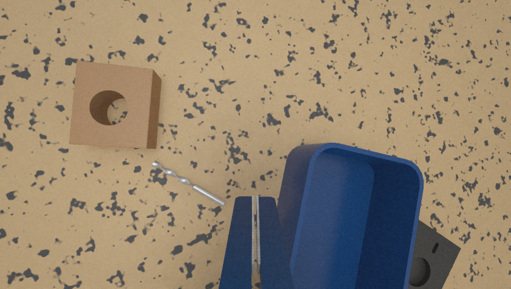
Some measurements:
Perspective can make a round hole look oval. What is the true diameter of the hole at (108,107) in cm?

approx. 2.7cm

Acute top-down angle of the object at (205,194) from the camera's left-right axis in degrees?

approx. 32°

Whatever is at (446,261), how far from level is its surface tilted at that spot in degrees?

approx. 0°

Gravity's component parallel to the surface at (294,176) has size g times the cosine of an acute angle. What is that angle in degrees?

approx. 0°

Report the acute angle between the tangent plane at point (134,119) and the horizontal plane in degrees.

approx. 0°

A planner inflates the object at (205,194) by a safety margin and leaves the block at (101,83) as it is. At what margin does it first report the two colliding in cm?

approx. 1.0cm

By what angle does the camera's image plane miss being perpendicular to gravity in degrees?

approx. 9°

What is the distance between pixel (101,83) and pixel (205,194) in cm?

approx. 11.7cm

